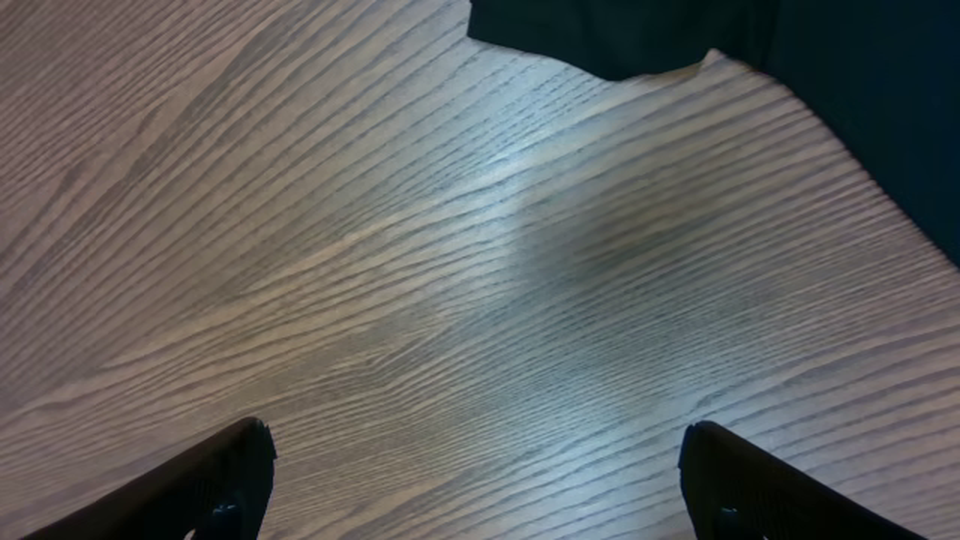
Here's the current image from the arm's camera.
What lateral correction lines the TCP up with the black garment located at column 861, row 54 (inches)?
right 7 inches

how much further forward from the jaw tips to the black garment located at column 861, row 54
Answer in inches.
approx. 6 inches

